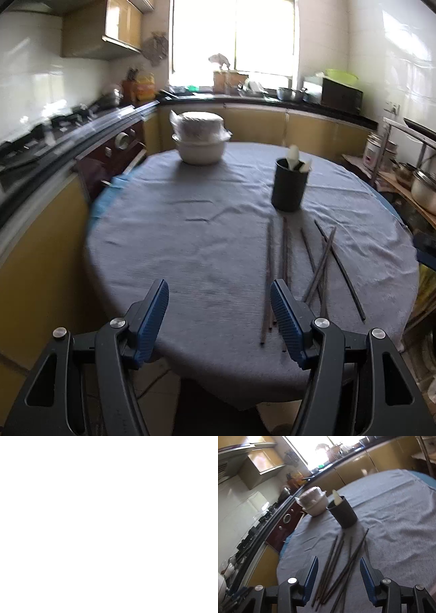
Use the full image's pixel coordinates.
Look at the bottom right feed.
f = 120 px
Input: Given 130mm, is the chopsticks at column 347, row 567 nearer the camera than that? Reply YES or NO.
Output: NO
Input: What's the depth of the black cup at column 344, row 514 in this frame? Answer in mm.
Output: around 407mm
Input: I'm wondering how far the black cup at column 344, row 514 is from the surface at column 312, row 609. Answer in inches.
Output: around 13in
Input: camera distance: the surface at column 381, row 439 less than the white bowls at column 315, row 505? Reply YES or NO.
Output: NO
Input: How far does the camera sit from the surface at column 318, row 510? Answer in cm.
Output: around 70cm
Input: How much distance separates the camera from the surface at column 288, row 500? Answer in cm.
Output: around 111cm
